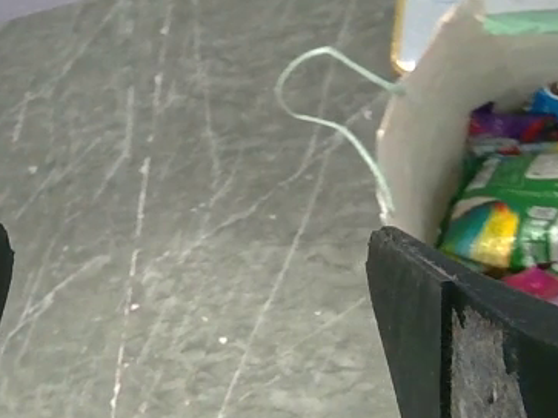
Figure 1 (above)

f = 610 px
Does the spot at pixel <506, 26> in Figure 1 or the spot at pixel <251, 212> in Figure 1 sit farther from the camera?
the spot at pixel <251, 212> in Figure 1

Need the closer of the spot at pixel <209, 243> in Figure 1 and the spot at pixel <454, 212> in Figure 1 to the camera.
the spot at pixel <454, 212> in Figure 1

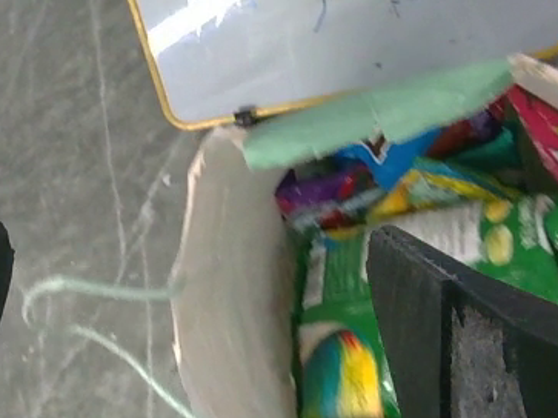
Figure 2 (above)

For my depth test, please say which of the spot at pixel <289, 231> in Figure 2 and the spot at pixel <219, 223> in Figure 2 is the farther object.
the spot at pixel <289, 231> in Figure 2

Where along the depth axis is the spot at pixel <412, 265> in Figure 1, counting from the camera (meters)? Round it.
approximately 0.12 m

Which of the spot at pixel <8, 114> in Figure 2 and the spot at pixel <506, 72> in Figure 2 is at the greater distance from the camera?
the spot at pixel <8, 114> in Figure 2

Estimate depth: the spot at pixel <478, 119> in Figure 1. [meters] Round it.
approximately 0.46 m

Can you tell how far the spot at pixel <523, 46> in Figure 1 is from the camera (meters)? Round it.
approximately 0.39 m

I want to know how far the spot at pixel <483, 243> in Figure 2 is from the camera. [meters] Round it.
approximately 0.29 m

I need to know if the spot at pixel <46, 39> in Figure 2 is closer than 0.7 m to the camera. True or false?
true

